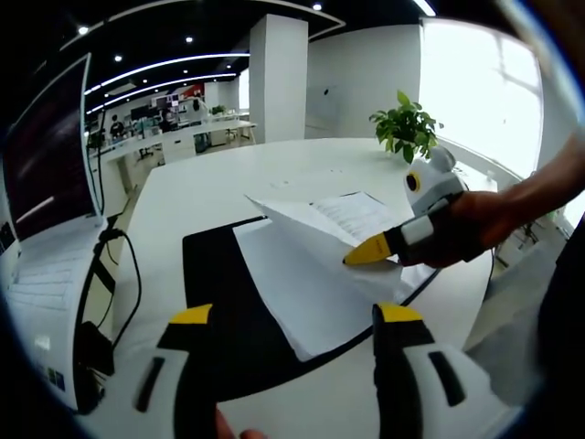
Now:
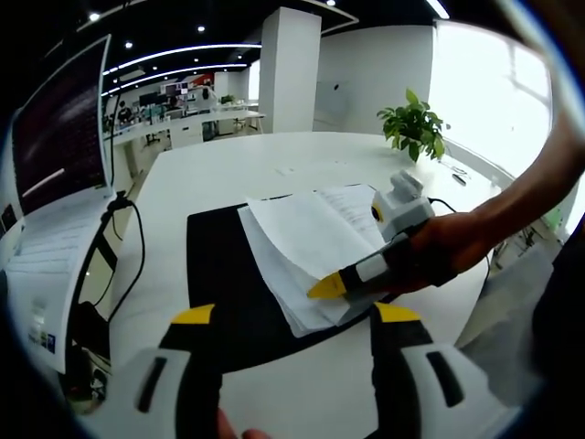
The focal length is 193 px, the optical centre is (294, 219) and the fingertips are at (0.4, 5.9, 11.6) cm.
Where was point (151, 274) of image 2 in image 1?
[151, 301]
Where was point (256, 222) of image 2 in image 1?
[252, 243]
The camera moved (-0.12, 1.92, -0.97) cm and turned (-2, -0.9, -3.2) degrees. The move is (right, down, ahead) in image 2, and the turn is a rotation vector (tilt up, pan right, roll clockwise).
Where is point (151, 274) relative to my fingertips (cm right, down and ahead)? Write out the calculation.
Match in image 1: (151, 301)
Lens distortion: too large to triangulate
Depth by eye ≈ 23.8 cm
Right of the camera ≈ -23.1 cm
Down from the camera ≈ 8.9 cm
From the fingertips = (right, down, depth) - fingertips = (-23.1, 8.9, 23.8) - (0.4, 5.9, 11.6) = (-23.5, 3.0, 12.2) cm
Between the fingers? no
